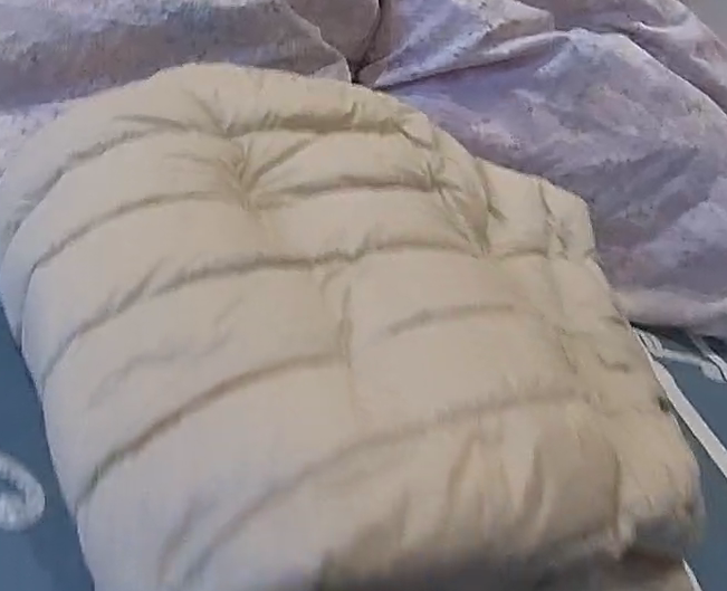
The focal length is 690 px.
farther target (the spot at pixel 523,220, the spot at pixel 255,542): spot at pixel 523,220
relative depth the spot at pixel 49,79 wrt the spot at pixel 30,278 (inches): 5.7
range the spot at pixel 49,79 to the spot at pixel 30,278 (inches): 8.1
